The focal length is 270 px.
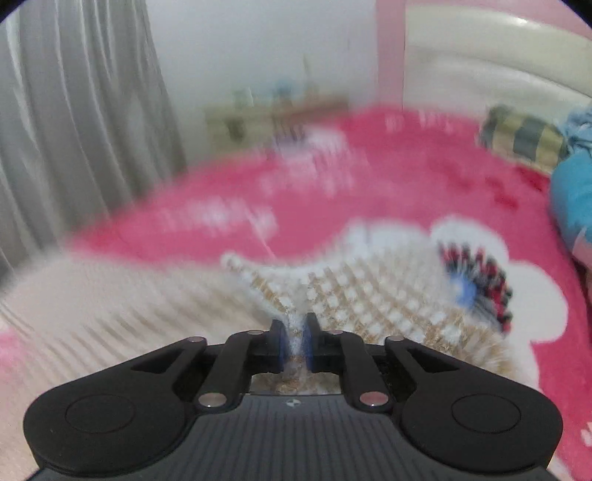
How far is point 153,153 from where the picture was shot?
1064 millimetres

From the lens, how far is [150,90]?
93.8cm

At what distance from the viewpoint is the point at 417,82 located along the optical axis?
0.668 metres

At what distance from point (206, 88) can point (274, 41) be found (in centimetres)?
37.7

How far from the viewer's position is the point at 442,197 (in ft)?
1.105

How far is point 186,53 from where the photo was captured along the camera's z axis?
37.02 inches

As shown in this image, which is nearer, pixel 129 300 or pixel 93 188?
pixel 129 300

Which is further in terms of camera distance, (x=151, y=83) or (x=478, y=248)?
(x=151, y=83)

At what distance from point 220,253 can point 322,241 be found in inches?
4.29

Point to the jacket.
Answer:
[370,296]

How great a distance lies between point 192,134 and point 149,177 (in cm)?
29.2

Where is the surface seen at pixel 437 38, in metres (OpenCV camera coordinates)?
(0.425, -0.641, 0.547)

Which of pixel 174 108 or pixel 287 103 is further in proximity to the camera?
pixel 174 108

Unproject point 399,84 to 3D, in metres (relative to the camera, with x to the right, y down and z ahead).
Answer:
(0.334, -0.545, 0.717)

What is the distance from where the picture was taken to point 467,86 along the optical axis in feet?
1.835

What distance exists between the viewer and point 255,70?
1.047m

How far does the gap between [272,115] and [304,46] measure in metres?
0.494

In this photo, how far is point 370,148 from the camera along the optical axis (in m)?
0.489
